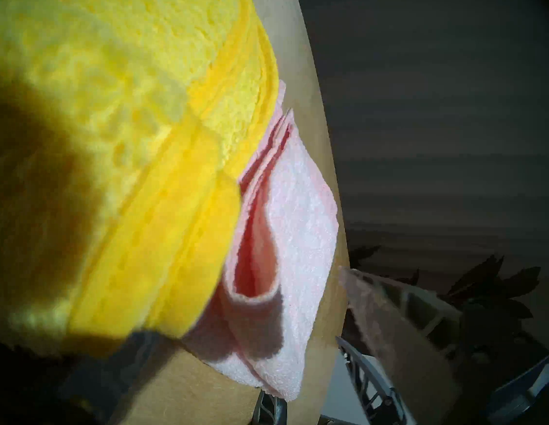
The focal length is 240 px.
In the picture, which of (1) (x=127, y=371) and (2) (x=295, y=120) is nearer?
(1) (x=127, y=371)

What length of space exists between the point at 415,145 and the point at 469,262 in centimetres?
74.9

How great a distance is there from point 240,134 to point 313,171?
0.424ft

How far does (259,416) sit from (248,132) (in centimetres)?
23.8

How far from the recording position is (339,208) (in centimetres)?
45.2

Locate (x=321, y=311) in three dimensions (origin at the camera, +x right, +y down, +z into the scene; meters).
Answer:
(0.076, 0.158, 0.376)

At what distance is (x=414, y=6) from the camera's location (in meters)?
0.54

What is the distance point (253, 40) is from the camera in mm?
94

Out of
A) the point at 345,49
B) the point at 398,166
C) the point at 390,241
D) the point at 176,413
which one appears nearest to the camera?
the point at 176,413

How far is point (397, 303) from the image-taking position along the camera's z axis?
0.08 meters

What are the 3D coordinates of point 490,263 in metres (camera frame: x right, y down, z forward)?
(0.979, 0.236, 0.939)

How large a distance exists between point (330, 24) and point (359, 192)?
26.30 inches

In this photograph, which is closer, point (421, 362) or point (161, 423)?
point (421, 362)

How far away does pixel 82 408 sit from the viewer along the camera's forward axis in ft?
0.22

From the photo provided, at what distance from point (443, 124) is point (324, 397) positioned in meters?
0.88

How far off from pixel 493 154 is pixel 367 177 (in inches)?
18.77

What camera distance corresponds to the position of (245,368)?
14.4cm

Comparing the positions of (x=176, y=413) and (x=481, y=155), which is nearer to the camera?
(x=176, y=413)

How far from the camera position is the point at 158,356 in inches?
4.13

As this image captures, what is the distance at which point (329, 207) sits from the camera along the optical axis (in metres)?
0.24

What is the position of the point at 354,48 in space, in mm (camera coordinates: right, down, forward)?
(257, -516, 686)

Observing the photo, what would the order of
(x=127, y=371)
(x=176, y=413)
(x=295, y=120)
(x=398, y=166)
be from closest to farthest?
1. (x=127, y=371)
2. (x=176, y=413)
3. (x=295, y=120)
4. (x=398, y=166)

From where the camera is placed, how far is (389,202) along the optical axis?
104.2 centimetres
